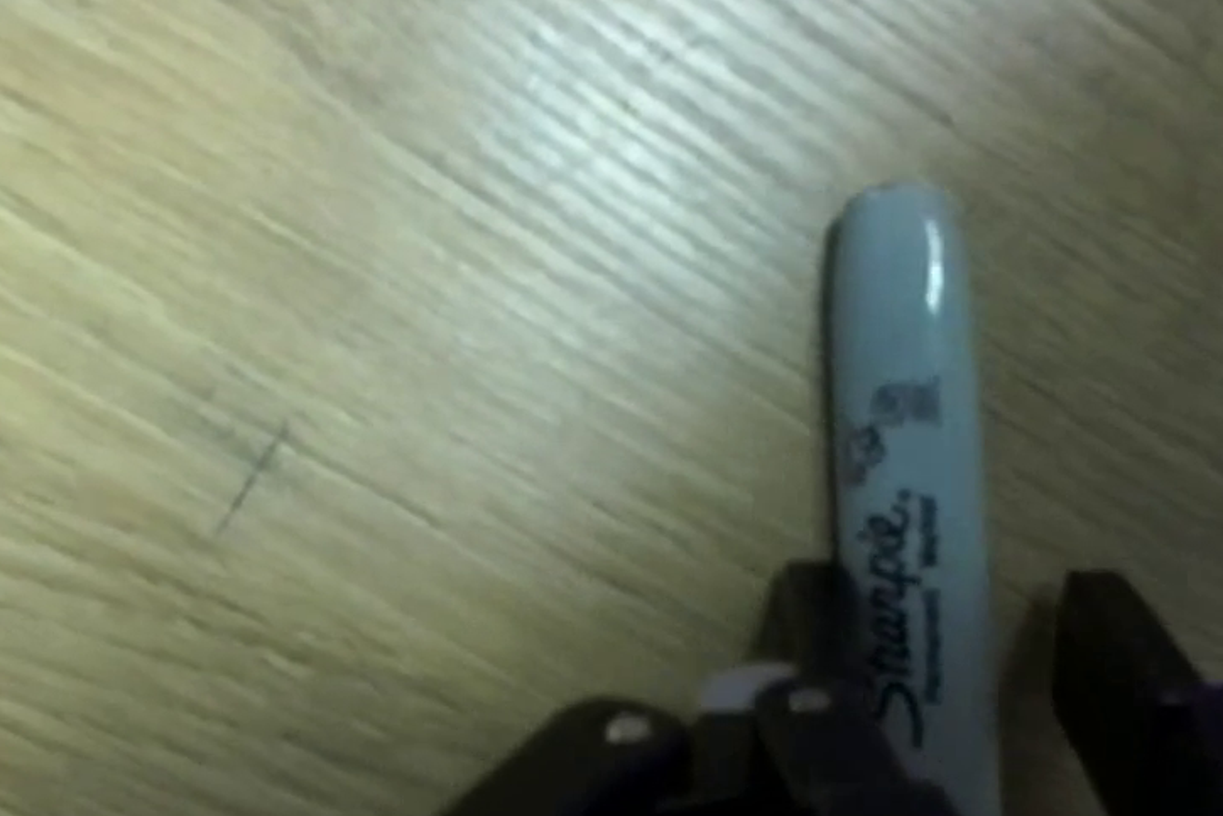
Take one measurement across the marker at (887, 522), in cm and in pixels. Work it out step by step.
Real size ~ 2.0 cm
Opposite edges: (828, 527), (985, 516)
Apparent size = sqrt((985 - 828)**2 + (527 - 516)**2) = 157 px
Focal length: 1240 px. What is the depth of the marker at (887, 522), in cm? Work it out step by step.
Depth = focal length * real size / apparent size = 1240 * 2.0 / 157 = 15.8 cm
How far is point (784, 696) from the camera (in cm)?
12.8
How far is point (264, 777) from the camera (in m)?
0.168
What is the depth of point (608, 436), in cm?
17.1
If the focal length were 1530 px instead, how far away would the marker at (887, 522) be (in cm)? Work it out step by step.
Depth = focal length * real size / apparent size = 1530 * 2.0 / 157 = 19.5 cm
